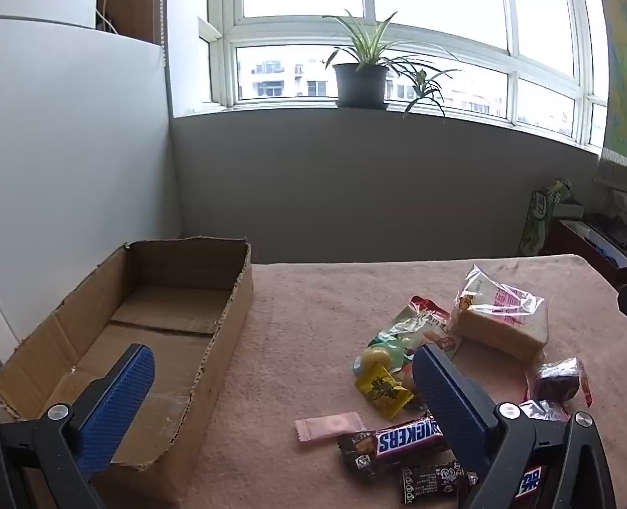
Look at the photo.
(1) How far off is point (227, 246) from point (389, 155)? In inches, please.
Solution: 22.8in
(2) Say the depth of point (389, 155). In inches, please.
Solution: 29.8in
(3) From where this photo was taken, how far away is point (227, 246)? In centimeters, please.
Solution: 32.4cm
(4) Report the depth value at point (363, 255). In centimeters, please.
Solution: 88.7cm
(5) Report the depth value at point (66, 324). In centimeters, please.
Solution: 21.5cm
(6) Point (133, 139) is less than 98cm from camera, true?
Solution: yes
